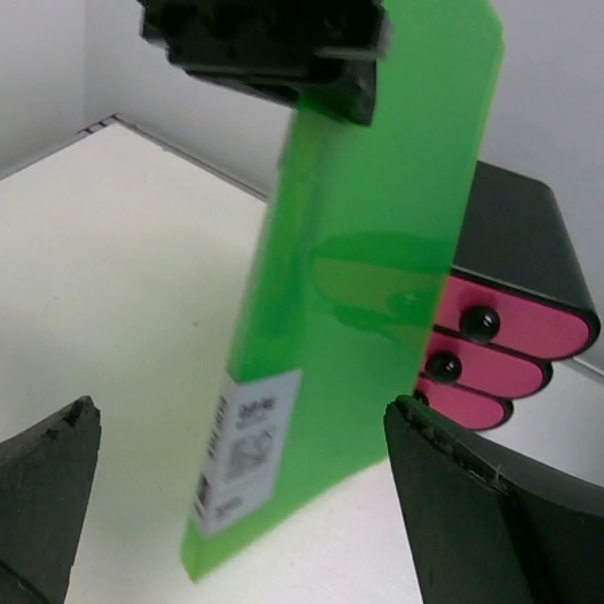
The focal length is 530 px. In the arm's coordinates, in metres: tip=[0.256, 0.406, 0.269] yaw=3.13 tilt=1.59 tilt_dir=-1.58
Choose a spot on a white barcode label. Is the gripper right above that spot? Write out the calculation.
White barcode label: pixel (239, 472)
Going straight down, the gripper lands at: (191, 551)
Offset right in the image ≈ 0.017 m
Offset up in the image ≈ 0.027 m
Image right, in the arm's axes = (cos(yaw), sin(yaw)) = (cos(3.13), sin(3.13)) = (-1.000, 0.012)
Image up, in the arm's axes = (-sin(yaw), cos(yaw)) = (-0.012, -1.000)
Move = offset right * image right + offset up * image up = 0.017 * (-1.000, 0.012) + 0.027 * (-0.012, -1.000) = (-0.017, -0.027) m
Goal = tip + move = (0.256, 0.406) + (-0.017, -0.027) = (0.239, 0.379) m
Length of the move = sqrt((-0.017)^2 + (-0.027)^2) = 0.032 m
Lined up (within 0.02 m)? 0.032 >= 0.02, so no
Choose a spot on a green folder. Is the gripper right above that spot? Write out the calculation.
Green folder: pixel (352, 261)
Going straight down, the gripper lands at: (191, 551)
Offset right in the image ≈ 0.062 m
Offset up in the image ≈ 0.114 m
Image right, in the arm's axes = (cos(yaw), sin(yaw)) = (cos(3.13), sin(3.13)) = (-1.000, 0.012)
Image up, in the arm's axes = (-sin(yaw), cos(yaw)) = (-0.012, -1.000)
Move = offset right * image right + offset up * image up = 0.062 * (-1.000, 0.012) + 0.114 * (-0.012, -1.000) = (-0.063, -0.113) m
Goal = tip + move = (0.256, 0.406) + (-0.063, -0.113) = (0.193, 0.293) m
Length of the move = sqrt((-0.063)^2 + (-0.113)^2) = 0.129 m
Lined up (within 0.02 m)? 0.129 >= 0.02, so no
